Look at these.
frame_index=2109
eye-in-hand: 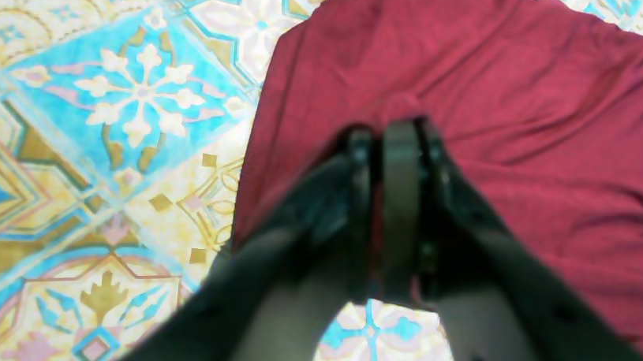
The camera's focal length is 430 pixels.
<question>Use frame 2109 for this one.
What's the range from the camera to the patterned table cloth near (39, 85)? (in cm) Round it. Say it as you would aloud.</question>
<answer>Twenty-four centimetres</answer>
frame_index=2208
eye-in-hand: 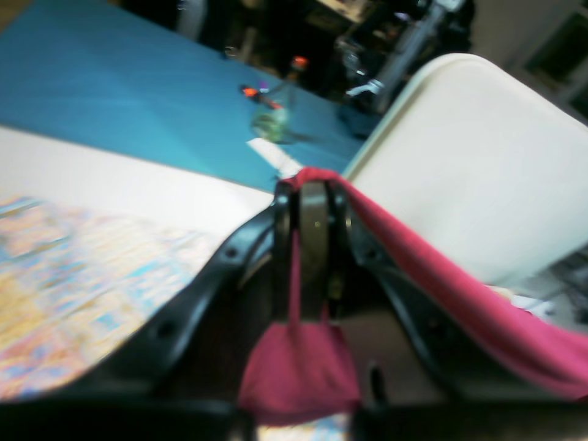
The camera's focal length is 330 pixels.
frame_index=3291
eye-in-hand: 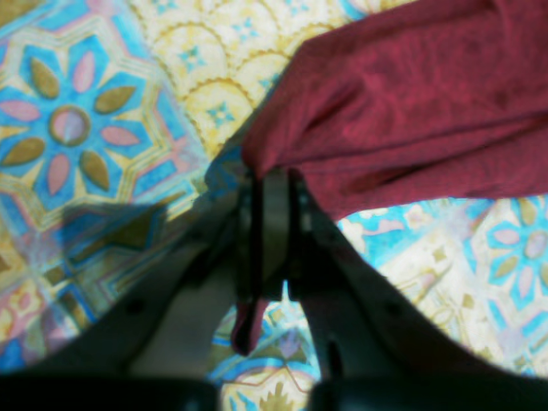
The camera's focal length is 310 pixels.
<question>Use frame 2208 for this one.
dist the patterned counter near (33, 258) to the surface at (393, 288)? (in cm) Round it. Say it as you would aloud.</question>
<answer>Fifty-six centimetres</answer>
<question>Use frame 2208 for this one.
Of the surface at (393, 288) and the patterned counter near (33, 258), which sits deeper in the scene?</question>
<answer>The patterned counter near (33, 258)</answer>
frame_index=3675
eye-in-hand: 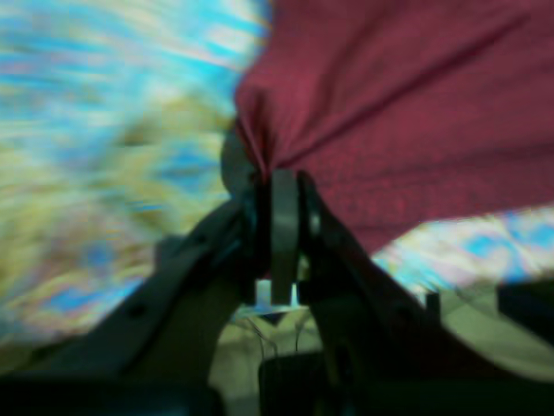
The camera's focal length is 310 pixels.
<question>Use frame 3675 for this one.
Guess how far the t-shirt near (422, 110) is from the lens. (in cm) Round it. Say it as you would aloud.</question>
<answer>Seventeen centimetres</answer>
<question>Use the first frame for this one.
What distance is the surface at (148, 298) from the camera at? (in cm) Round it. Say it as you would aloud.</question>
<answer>Twenty-one centimetres</answer>
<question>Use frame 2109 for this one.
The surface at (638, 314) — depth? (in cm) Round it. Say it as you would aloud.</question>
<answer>Twenty-eight centimetres</answer>
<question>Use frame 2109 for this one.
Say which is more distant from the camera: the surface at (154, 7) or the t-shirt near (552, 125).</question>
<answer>The t-shirt near (552, 125)</answer>
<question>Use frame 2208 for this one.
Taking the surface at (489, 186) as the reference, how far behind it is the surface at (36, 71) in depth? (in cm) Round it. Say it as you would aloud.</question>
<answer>Twelve centimetres</answer>
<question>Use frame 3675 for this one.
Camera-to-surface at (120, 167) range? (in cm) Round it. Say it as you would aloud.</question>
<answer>Eighteen centimetres</answer>
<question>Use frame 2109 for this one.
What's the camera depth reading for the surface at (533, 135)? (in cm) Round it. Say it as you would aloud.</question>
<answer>Thirty-three centimetres</answer>
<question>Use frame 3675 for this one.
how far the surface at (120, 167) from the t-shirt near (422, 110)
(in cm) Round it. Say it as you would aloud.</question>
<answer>Seventeen centimetres</answer>
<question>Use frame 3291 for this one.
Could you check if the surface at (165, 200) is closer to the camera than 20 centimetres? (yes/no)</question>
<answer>Yes</answer>
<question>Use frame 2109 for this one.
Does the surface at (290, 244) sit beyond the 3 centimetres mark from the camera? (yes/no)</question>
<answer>Yes</answer>
